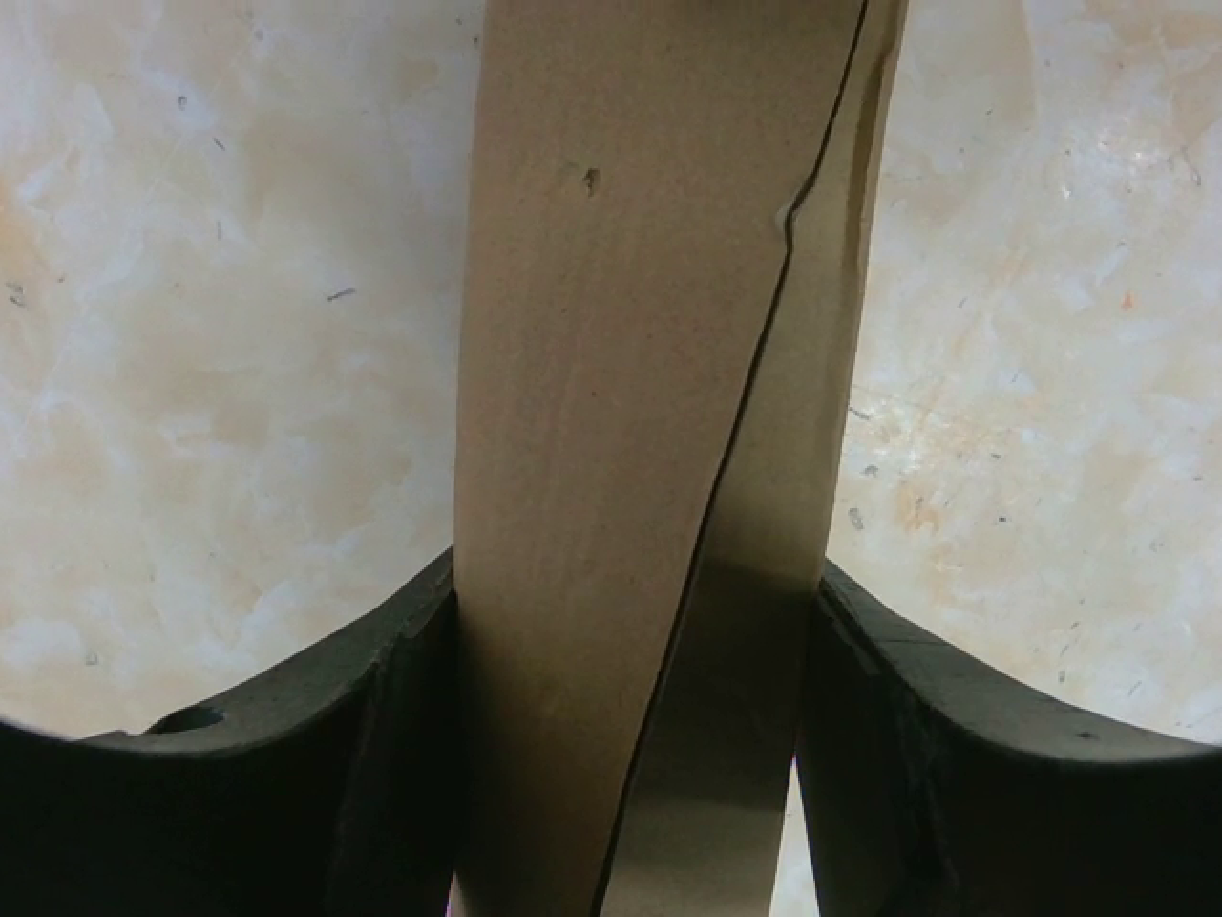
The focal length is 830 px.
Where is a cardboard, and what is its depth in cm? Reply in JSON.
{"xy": [674, 170], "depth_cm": 9.3}
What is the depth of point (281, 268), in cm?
20.0
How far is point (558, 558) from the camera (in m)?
0.10
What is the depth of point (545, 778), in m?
0.11
